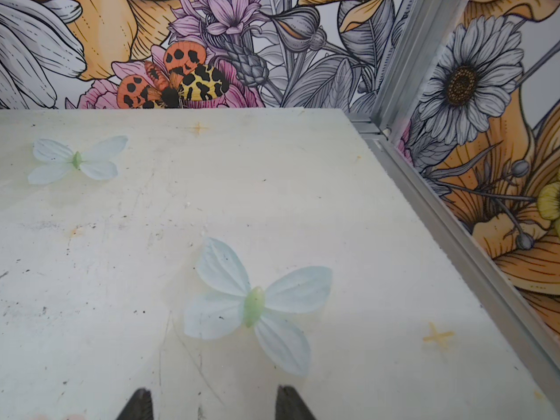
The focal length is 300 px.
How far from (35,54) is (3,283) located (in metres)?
0.293

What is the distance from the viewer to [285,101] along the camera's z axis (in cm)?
45.7

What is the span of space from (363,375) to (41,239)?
0.254 metres

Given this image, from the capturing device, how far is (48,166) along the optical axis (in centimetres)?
26.9

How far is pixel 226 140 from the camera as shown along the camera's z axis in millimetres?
355

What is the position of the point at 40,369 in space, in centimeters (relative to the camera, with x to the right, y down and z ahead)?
(-14.1, 8.9, 14.4)

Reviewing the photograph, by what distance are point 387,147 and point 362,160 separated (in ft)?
0.261

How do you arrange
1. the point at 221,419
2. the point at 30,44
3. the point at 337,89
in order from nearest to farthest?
the point at 221,419 → the point at 30,44 → the point at 337,89

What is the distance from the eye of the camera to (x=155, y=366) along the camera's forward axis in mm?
162

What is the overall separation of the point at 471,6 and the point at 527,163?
177mm

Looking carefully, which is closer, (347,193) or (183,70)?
(347,193)

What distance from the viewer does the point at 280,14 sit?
15.12 inches

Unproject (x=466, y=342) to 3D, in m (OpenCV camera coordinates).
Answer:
(0.120, 0.083, 0.224)

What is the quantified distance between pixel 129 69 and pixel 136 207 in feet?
0.709

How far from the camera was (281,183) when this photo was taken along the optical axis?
31.2 centimetres

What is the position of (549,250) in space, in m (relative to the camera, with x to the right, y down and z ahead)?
(0.225, 0.035, 0.314)

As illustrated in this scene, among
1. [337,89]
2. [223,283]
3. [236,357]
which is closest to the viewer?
[236,357]

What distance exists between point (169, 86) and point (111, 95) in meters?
0.081

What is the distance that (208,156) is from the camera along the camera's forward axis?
326mm

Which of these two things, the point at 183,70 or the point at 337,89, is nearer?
the point at 183,70

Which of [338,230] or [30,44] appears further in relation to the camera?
[30,44]

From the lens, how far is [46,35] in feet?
1.039

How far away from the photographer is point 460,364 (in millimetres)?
210
